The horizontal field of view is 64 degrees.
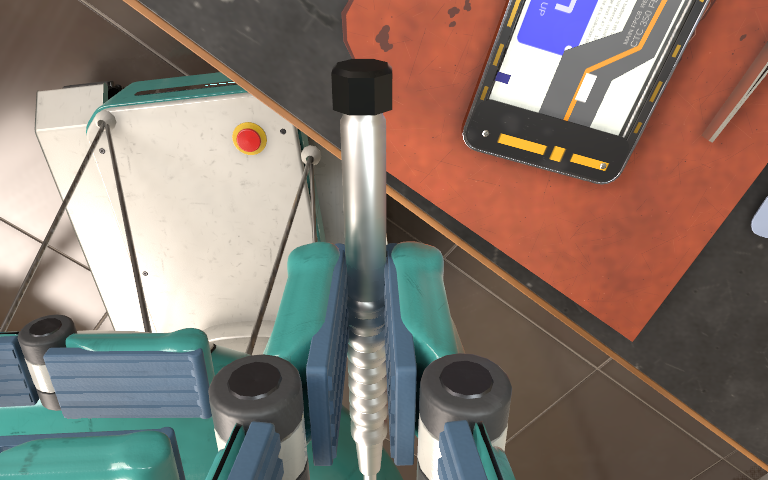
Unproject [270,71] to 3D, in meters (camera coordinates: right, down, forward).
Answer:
(-0.050, -0.075, 0.273)

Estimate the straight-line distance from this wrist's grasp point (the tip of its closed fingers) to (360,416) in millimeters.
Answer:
35

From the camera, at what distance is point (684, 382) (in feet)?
1.19

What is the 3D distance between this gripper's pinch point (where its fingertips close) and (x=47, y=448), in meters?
0.08

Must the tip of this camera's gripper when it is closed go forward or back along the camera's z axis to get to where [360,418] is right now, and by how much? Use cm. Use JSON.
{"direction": "forward", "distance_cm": 2.2}

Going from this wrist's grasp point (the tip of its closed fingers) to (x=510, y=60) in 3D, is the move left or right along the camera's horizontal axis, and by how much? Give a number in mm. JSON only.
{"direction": "right", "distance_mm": 58}

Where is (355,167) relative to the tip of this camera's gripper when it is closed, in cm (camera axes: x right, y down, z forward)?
(-0.2, -3.3, -1.2)

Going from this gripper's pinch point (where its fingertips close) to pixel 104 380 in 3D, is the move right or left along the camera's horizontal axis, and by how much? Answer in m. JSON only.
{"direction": "left", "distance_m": 0.075}

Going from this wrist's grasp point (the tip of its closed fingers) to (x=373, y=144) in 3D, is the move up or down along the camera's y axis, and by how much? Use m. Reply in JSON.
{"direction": "up", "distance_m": 0.037}

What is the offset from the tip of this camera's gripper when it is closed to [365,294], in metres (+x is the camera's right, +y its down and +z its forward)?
(0.000, -0.006, 0.003)

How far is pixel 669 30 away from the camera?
0.845 ft

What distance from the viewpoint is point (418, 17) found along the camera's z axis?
0.854 feet

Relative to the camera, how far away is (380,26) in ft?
0.86

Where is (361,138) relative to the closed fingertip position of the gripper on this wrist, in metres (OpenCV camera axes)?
(0.000, -0.038, -0.015)

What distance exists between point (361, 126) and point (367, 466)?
9.7cm

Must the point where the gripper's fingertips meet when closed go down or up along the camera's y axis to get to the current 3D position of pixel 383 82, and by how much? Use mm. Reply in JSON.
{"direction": "up", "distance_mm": 48}

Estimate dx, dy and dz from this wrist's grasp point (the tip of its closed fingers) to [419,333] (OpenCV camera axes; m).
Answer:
(0.010, -0.001, -0.024)

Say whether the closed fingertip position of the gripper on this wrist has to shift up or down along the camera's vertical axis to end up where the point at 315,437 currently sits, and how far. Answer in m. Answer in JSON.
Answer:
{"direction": "down", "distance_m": 0.018}
